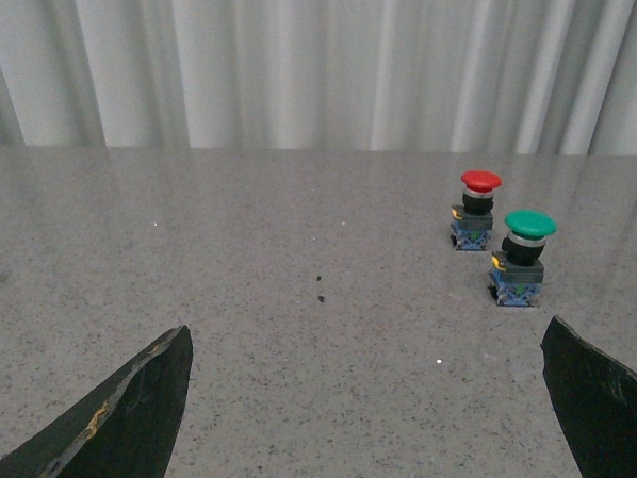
### Find the difference in distance from the camera, the spot at pixel (x=565, y=183) versus the spot at pixel (x=581, y=464). Report lengths in meters.
0.52

### Depth of the spot at pixel (x=168, y=50) from the viewer? Report lengths in meters.
0.69

### Pick the nearer of the spot at pixel (x=386, y=267) and the spot at pixel (x=363, y=227).
spot at pixel (x=386, y=267)

### How far does the spot at pixel (x=539, y=69) lie from the point of view of this shot? Report lengths in meters.
0.67

